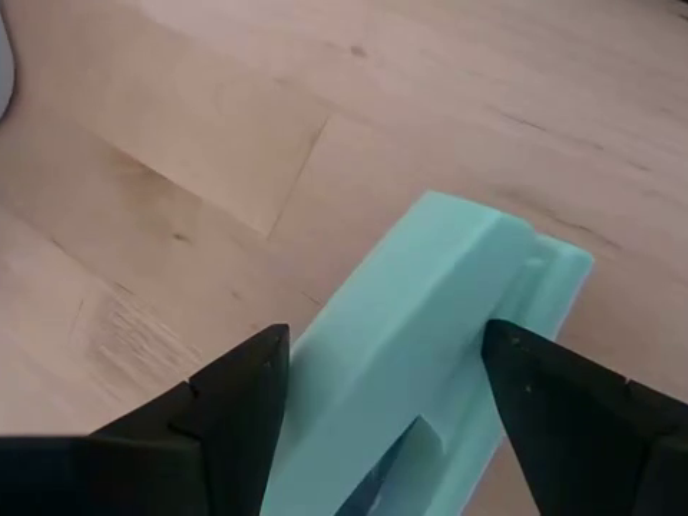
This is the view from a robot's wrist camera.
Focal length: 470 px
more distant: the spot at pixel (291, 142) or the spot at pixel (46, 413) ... spot at pixel (46, 413)
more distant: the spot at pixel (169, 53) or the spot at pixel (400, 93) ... spot at pixel (169, 53)
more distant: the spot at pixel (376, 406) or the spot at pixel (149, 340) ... spot at pixel (149, 340)
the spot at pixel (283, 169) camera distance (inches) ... 6
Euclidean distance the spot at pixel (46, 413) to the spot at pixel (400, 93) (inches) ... 7
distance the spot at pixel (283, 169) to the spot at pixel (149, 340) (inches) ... 3
